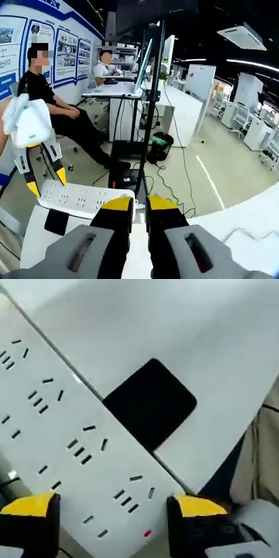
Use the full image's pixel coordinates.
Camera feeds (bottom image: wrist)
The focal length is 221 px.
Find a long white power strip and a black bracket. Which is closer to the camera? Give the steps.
Long white power strip: pixel (52, 422), depth ≈ 13.5 cm
Black bracket: pixel (149, 402), depth ≈ 15.6 cm
Comparison: 13.5 < 15.6
Answer: long white power strip
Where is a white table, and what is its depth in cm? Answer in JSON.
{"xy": [179, 279], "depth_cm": 20.4}
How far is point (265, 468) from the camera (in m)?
0.28
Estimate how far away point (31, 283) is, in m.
0.19
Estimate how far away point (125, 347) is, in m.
0.17
